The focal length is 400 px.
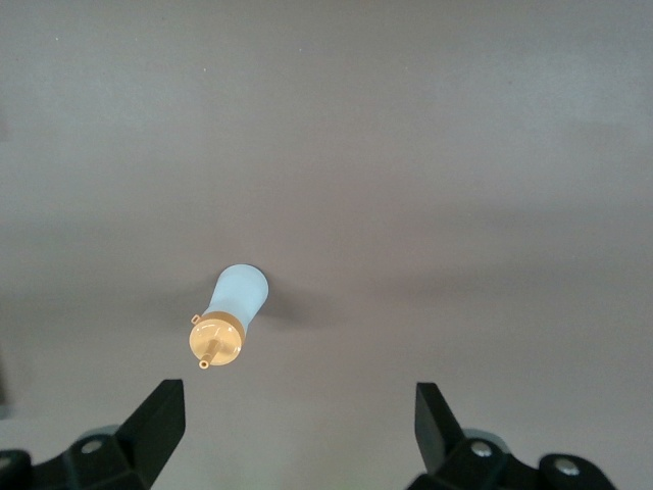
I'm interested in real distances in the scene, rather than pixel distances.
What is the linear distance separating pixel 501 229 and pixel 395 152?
18.1 centimetres

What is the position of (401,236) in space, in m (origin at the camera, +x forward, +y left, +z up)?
(0.536, -0.098, 0.014)

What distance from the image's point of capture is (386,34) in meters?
0.472

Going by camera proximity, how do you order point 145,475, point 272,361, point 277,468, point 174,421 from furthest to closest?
point 277,468 > point 272,361 > point 174,421 > point 145,475

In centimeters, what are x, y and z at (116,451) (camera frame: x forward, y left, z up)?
(10.7, 5.8, -5.6)

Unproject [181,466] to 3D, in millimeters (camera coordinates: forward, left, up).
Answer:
(629, 238, -352)

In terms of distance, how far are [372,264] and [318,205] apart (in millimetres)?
111

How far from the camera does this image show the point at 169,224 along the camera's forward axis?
0.527m

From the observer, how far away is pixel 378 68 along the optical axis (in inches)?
18.96

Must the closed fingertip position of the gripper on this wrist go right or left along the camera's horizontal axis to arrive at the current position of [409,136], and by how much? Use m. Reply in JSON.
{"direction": "right", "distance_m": 0.114}

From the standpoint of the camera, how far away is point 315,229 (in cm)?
53.2

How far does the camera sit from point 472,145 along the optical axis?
507 millimetres

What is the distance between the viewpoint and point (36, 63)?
0.475 metres

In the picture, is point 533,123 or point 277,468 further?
point 277,468

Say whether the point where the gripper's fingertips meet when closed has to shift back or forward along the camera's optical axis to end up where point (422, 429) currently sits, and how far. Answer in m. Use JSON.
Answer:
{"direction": "back", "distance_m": 0.027}

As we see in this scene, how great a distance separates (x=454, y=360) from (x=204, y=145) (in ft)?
1.525

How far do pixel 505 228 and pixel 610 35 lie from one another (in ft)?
0.853

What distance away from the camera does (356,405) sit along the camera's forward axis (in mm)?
604

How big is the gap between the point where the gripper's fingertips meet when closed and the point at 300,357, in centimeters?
43.1

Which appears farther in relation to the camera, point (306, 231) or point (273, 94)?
point (306, 231)

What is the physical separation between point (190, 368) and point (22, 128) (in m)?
0.386

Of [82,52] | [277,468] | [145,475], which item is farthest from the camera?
[277,468]

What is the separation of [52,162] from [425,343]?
0.563 m

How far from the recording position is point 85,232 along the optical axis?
52.8 centimetres

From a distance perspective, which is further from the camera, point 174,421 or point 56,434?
point 56,434

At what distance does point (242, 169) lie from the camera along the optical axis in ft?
1.675

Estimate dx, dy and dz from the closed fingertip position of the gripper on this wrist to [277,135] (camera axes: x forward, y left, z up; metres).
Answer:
(0.336, 0.055, 0.201)
